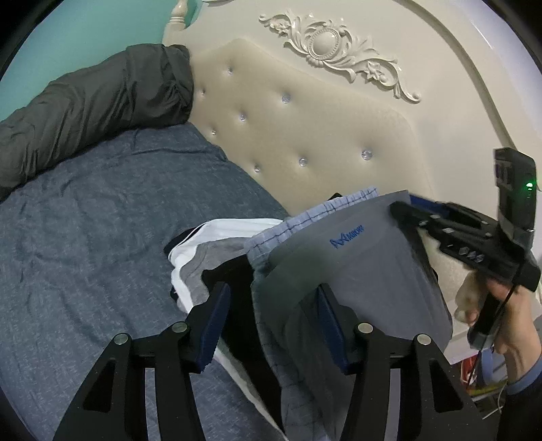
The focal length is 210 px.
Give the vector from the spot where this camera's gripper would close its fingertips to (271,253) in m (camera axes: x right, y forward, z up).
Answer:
(-0.002, 0.016, 0.020)

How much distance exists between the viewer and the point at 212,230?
351 mm

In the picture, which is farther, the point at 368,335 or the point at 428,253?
the point at 428,253

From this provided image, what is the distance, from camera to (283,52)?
320 mm

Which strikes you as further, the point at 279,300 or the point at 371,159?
the point at 371,159

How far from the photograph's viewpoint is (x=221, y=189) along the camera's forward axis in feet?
1.563

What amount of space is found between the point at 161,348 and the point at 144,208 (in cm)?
42.0

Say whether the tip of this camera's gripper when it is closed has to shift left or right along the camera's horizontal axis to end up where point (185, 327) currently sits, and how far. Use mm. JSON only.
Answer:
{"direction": "left", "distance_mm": 36}

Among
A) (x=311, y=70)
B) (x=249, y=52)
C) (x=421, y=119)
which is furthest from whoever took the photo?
(x=249, y=52)

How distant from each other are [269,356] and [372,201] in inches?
6.24

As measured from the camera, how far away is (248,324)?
0.141 metres

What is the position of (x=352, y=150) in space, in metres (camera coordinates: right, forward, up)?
(0.140, 0.340, 0.145)

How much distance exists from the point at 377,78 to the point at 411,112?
0.264 ft

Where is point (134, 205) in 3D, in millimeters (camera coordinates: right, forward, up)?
(-307, 387, 57)

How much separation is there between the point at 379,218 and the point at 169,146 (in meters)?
0.565

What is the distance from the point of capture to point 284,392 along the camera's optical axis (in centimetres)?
10.3

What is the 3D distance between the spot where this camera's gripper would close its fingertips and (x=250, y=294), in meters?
0.023

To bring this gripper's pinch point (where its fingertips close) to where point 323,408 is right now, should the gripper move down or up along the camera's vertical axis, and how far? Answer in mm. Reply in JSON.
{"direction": "down", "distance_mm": 72}

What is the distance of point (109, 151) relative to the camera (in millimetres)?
435

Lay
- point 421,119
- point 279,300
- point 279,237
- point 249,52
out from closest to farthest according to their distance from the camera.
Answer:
point 279,300, point 279,237, point 421,119, point 249,52

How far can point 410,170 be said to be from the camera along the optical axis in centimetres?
28.7

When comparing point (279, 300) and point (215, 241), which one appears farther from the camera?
point (215, 241)

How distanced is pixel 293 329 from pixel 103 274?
1.211 ft

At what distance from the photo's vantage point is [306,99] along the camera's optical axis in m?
0.343

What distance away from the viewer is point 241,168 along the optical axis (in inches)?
21.09

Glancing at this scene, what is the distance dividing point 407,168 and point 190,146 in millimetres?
535

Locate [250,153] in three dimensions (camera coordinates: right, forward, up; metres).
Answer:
(-0.060, 0.498, 0.196)
